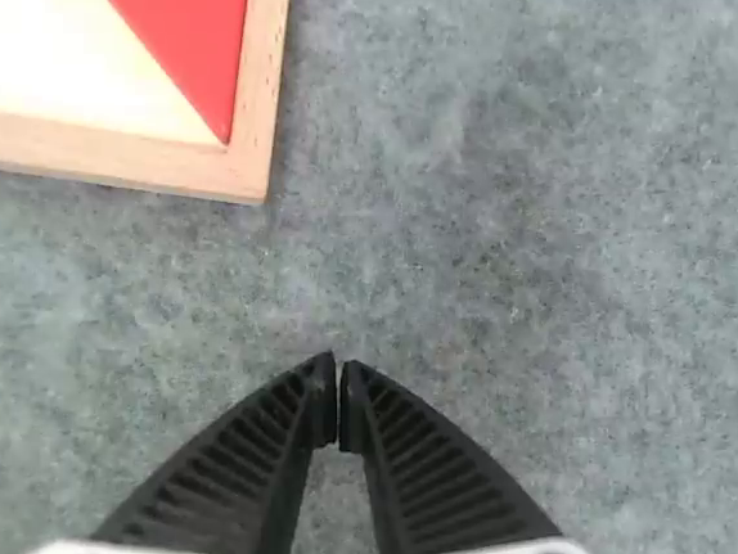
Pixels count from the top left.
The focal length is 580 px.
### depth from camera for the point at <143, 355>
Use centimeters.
The distance from the camera to the point at <143, 355> is 13 centimeters.

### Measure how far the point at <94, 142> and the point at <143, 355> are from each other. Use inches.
Taking depth into account, the point at <94, 142> and the point at <143, 355> are 2 inches apart.

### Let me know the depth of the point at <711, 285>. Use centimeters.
The point at <711, 285> is at a depth of 17 centimeters.

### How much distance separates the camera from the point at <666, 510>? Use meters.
Relative to the camera, the point at <666, 510> sits at a depth of 0.16 meters.

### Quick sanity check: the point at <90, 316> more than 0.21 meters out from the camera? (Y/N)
N.

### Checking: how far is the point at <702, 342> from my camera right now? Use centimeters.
Seen from the camera, the point at <702, 342> lies at a depth of 17 centimeters.

